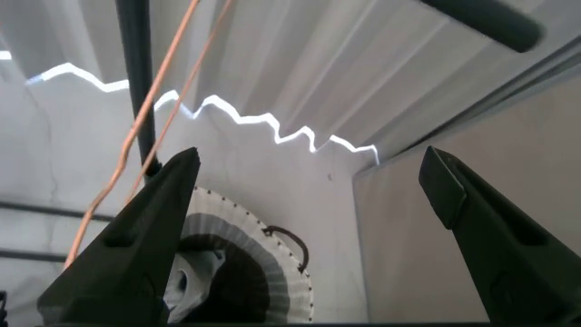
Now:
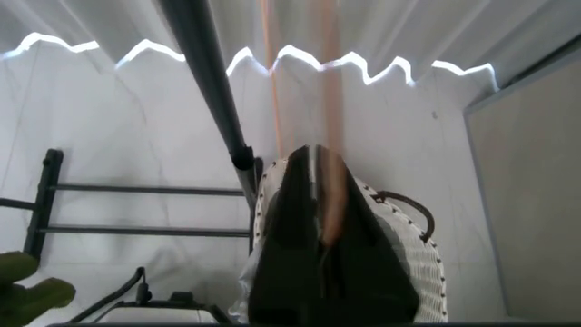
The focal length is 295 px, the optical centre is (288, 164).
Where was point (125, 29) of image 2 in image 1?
[52, 46]
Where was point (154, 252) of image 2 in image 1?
[24, 279]
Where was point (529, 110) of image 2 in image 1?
[394, 182]
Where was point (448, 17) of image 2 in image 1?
[342, 102]
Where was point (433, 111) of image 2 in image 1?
[328, 174]
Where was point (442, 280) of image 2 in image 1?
[311, 306]
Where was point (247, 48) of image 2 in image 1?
[175, 91]
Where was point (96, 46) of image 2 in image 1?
[9, 58]
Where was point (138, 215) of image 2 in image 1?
[13, 236]
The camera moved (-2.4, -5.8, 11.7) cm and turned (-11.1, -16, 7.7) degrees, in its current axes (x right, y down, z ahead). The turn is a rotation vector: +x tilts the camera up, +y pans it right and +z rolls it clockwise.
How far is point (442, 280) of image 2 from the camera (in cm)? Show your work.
Match in image 1: (311, 306)
Lens distortion: small
With the camera's turn undone = (311, 306) rotated by (11.1, 16, -7.7) degrees = (409, 238)
Parallax in y = 238 - 280 = -42 px
Pixels from centre = 238 - 164 = 74 px
Depth = (focal length · move down - pixels from centre · move ahead) / parallax = (295 · (-5.8) - 74 · 11.7) / (-42) = (-1711 - 865.8) / (-42) = -2576.8 / (-42) = 61.4 cm
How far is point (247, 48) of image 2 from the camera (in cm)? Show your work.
Match in image 1: (175, 91)
Lens distortion: small
With the camera's turn undone = (175, 91) rotated by (11.1, 16, -7.7) degrees = (246, 45)
Parallax in y = 45 - 48 = -3 px, too small to triangulate
Depth ≈ 113.6 cm
